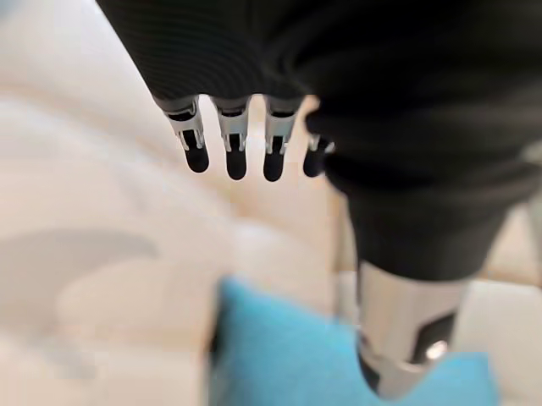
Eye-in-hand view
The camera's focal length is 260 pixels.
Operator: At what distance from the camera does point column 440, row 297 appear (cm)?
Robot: 6.3 centimeters or so.
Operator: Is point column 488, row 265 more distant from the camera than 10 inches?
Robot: Yes
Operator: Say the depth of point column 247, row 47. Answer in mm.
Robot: Roughly 67 millimeters from the viewpoint.
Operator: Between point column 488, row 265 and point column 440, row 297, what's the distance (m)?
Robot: Looks like 0.581 meters.
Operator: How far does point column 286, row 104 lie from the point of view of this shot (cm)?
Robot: It's 11.3 centimeters away.
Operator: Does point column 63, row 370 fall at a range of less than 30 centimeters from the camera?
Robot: Yes
